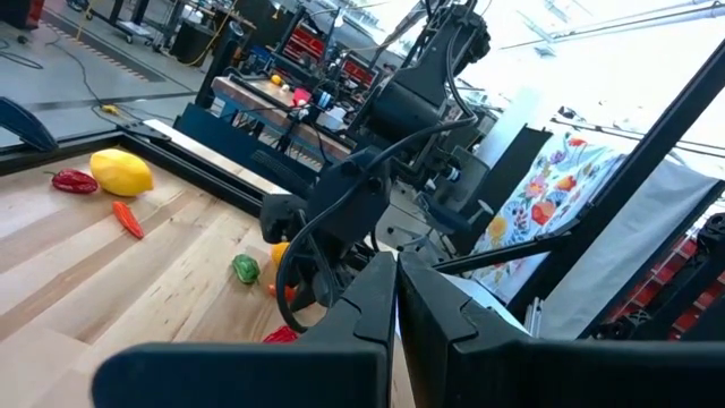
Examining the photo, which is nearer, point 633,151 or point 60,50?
point 633,151

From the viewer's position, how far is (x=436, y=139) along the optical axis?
35.7 centimetres

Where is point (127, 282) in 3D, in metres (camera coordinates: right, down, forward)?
(-0.220, 0.070, 0.337)

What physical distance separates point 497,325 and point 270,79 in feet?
8.185

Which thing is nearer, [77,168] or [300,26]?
[77,168]

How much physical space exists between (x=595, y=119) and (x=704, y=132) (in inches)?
34.93

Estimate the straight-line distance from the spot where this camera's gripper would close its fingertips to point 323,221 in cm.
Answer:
20.2

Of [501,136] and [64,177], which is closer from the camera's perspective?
[64,177]

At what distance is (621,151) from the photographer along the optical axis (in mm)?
2894

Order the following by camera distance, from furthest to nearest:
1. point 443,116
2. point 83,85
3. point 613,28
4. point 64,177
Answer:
point 613,28 > point 83,85 > point 64,177 > point 443,116

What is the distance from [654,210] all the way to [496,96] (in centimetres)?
288.4

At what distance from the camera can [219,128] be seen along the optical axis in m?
1.489

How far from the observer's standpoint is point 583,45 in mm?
4128

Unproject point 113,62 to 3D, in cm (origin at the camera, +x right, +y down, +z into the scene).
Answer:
(-261.2, -150.2, 377.9)

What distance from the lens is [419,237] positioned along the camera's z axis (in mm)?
3552

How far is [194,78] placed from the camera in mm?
5065

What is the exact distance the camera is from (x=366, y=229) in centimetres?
30.8

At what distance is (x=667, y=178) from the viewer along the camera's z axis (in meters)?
2.348

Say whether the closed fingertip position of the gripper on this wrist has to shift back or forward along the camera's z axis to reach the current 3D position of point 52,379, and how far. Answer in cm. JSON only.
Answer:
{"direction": "forward", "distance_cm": 12.7}

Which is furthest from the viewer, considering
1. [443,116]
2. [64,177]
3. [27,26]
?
[27,26]

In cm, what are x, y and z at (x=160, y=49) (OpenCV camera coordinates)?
(-289.4, -223.4, 514.5)

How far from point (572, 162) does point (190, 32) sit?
16.518 feet

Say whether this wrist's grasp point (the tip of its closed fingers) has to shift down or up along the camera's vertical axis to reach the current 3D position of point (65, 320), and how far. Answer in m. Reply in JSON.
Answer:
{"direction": "down", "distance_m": 0.066}

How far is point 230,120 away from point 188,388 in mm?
1637

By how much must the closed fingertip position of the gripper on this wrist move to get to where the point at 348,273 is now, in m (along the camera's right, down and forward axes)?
(-0.027, 0.048, 0.260)

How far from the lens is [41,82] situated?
2.593 meters

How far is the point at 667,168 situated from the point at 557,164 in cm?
102.4
